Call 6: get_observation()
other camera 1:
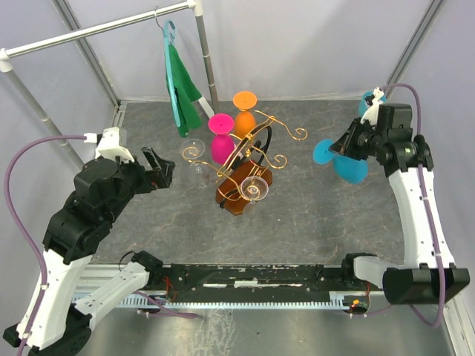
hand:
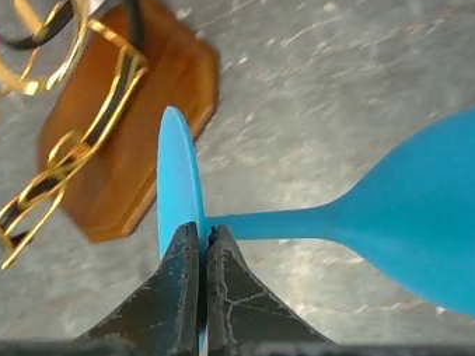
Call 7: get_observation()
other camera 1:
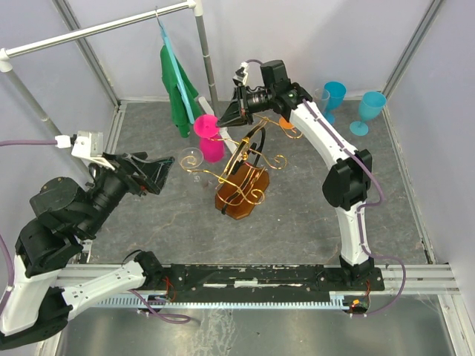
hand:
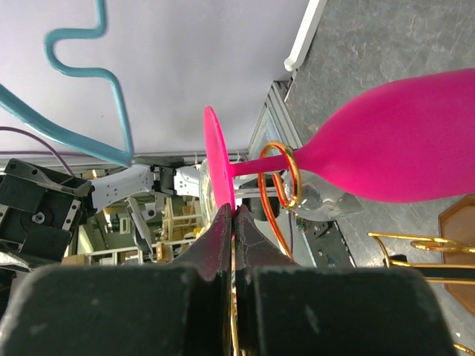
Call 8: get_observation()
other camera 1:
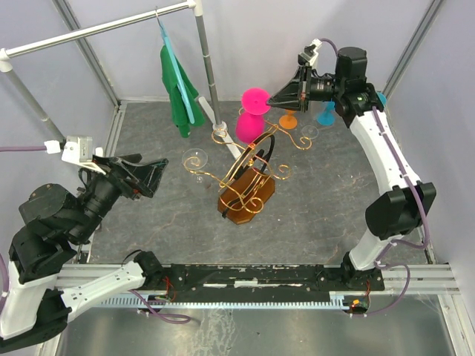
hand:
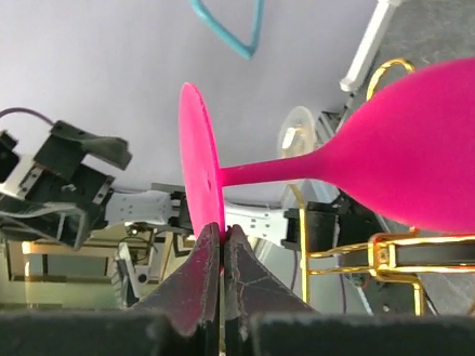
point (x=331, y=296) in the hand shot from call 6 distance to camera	42 centimeters
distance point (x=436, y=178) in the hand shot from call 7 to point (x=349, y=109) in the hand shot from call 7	6 centimeters
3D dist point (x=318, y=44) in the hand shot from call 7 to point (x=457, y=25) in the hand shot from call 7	27 centimeters
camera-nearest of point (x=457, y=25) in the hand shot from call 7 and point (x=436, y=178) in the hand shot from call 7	point (x=436, y=178) in the hand shot from call 7
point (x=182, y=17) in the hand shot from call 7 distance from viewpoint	57 centimeters
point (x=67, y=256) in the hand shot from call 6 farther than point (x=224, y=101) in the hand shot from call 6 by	10 centimeters
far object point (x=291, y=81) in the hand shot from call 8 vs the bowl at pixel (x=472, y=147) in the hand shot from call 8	point (x=291, y=81) in the hand shot from call 8
